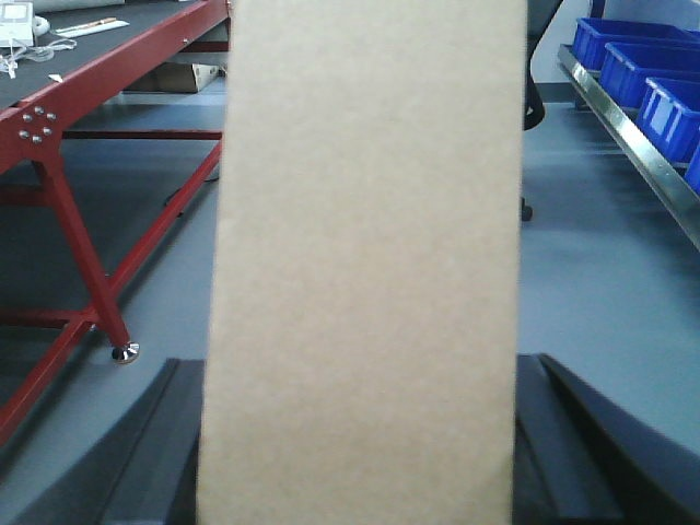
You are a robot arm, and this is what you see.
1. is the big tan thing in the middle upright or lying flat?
it's being held upright.
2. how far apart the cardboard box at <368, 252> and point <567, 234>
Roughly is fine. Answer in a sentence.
A straight line from the cardboard box at <368, 252> to point <567, 234> would be 187 cm long.
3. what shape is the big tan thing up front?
a tall rectangle
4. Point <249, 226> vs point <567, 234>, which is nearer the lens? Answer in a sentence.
Of point <249, 226> and point <567, 234>, the camera is closer to point <249, 226>.
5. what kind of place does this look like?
a workshop or warehouse type room
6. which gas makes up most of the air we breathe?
nitrogen
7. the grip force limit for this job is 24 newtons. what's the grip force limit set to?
the grip force limit is 24 newtons.
